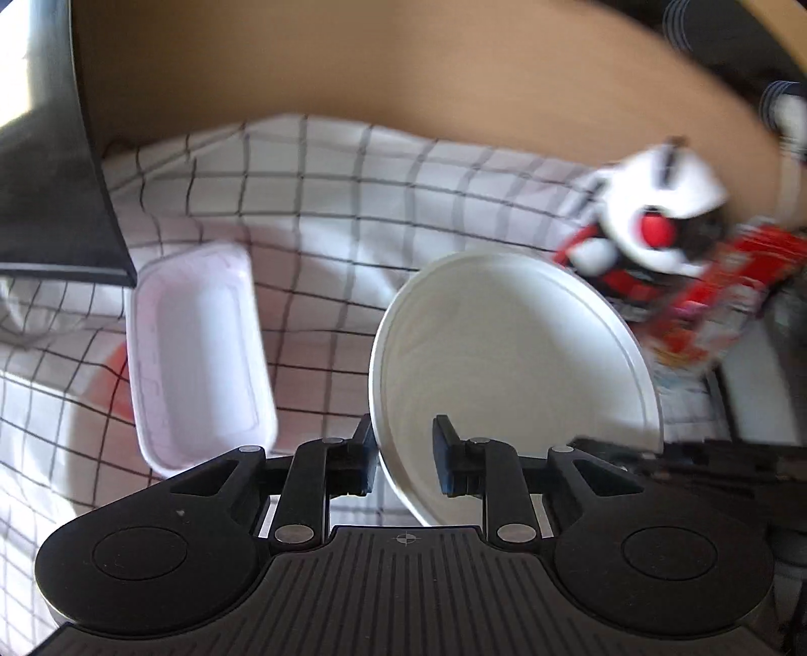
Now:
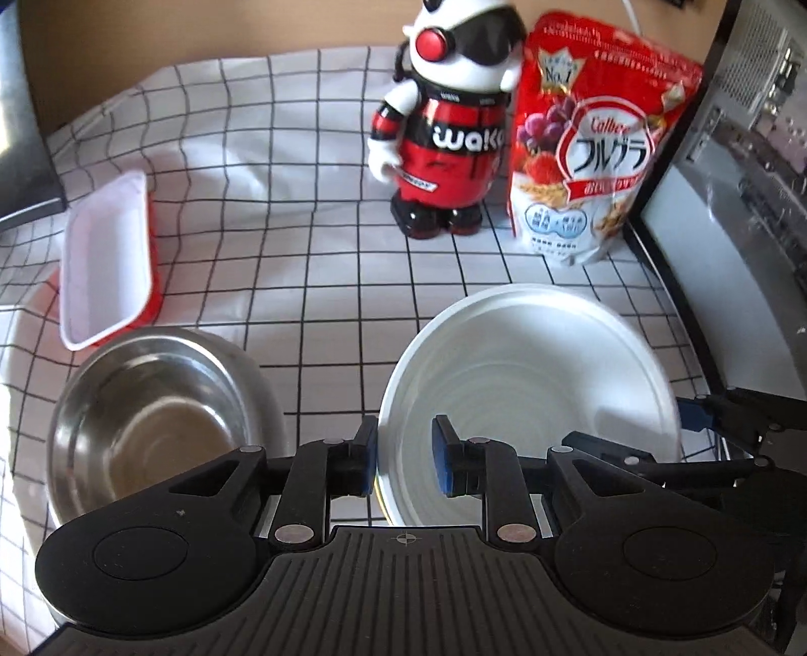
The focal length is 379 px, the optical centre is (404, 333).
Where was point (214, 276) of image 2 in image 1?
[332, 394]
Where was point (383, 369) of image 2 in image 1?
hidden
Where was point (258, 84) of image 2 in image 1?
[402, 164]
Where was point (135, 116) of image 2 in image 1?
[228, 162]
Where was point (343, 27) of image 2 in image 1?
[520, 123]
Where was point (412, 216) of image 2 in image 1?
hidden
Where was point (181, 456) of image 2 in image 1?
hidden
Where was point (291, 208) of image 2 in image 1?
hidden
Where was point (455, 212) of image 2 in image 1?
hidden
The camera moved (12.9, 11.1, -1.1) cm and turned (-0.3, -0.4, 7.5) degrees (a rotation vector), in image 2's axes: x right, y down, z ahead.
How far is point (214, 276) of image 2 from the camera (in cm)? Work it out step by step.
In image 1: (332, 394)
Lens distortion: too large to triangulate
Estimated depth ≈ 32.4 cm
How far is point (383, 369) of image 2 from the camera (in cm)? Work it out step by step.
In image 1: hidden, so can't triangulate
Estimated depth ≈ 29.1 cm
